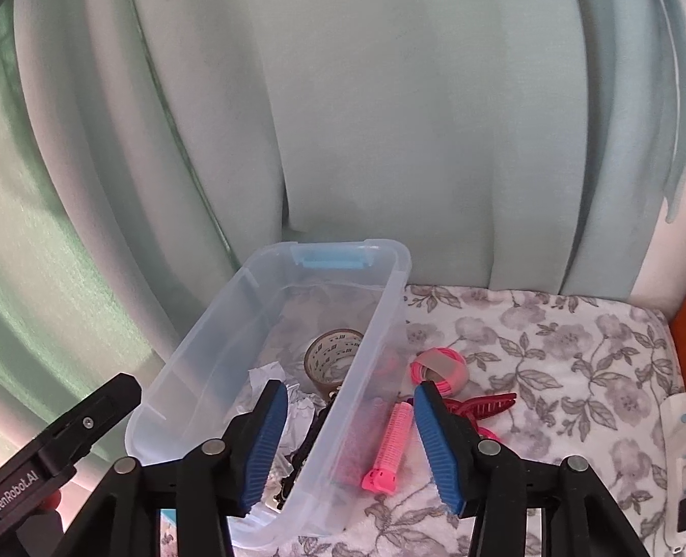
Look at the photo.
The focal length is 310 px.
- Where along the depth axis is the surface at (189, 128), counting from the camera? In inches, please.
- about 12.6 inches
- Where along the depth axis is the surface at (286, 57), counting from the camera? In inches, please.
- about 9.8 inches
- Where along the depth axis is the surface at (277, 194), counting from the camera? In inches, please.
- about 16.1 inches
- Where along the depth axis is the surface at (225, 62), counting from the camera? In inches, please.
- about 11.2 inches
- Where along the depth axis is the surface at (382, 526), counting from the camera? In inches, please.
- about 9.4 inches
